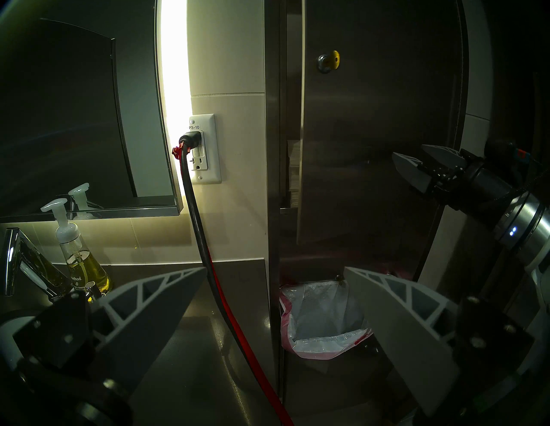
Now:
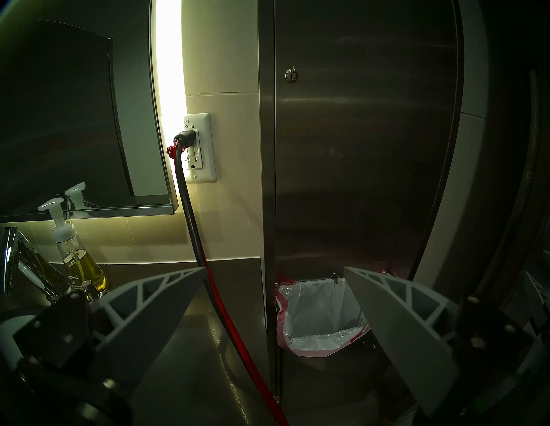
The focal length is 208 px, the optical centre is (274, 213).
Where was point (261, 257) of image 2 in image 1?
[266, 258]
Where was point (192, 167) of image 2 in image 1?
[197, 168]
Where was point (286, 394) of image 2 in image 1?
[289, 396]
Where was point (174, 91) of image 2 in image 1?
[179, 92]
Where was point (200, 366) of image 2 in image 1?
[204, 369]
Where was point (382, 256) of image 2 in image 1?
[387, 258]
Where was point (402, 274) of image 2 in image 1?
[405, 276]
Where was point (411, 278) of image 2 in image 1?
[414, 280]
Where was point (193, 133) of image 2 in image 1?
[199, 134]
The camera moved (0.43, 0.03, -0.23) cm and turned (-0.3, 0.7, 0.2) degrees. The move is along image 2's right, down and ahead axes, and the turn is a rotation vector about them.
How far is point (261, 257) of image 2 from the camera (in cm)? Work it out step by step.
Match in image 1: (266, 258)
Lens distortion: small
Corrected for the turn = (266, 258) rotated by (0.3, -0.7, -0.2) degrees = (264, 257)
Parallax in x = 264 − 261 = 3 px, too small to triangulate
Estimated depth ≈ 47.5 cm
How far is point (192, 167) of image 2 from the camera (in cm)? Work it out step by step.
Match in image 1: (197, 168)
Lens distortion: small
Corrected for the turn = (197, 168) rotated by (0.3, -0.7, -0.2) degrees = (194, 167)
Parallax in x = 194 − 192 = 2 px, too small to triangulate
Estimated depth ≈ 36.5 cm
